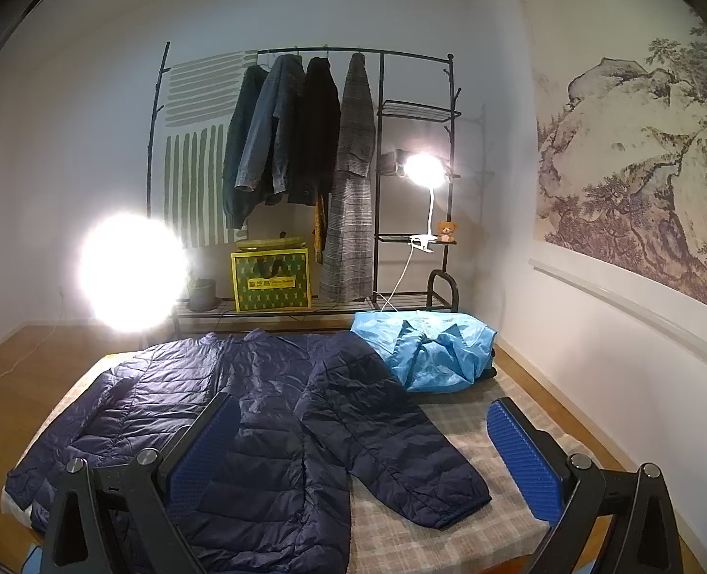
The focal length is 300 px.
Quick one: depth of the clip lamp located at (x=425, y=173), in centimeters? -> Roughly 102.5 cm
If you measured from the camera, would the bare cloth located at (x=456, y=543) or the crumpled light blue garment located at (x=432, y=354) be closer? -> The bare cloth
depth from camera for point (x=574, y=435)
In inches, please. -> Roughly 30.0 in
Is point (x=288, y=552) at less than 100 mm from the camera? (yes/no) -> No
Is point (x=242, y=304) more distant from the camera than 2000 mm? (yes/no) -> No
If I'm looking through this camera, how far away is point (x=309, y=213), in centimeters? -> Roughly 140.5 cm
